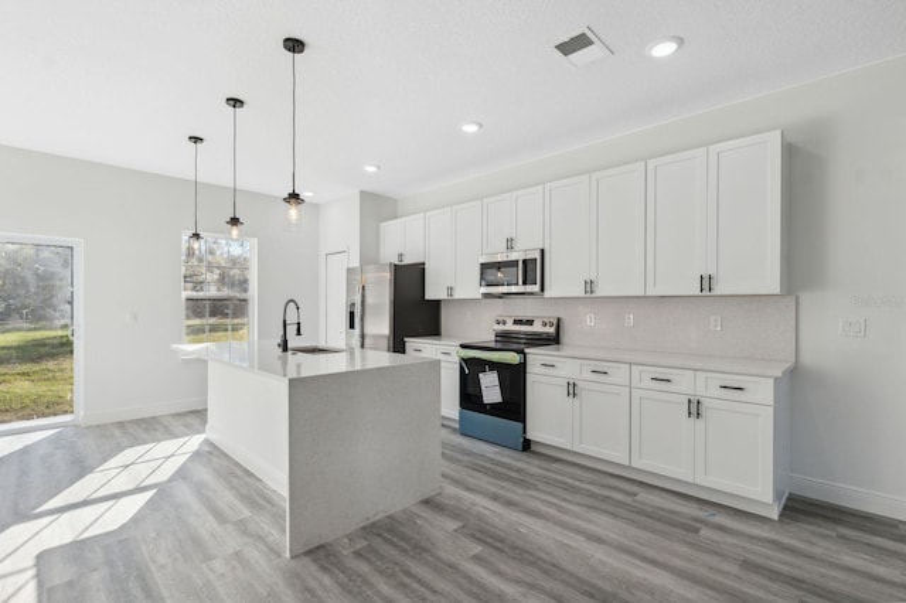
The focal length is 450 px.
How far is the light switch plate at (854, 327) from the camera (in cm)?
283.5
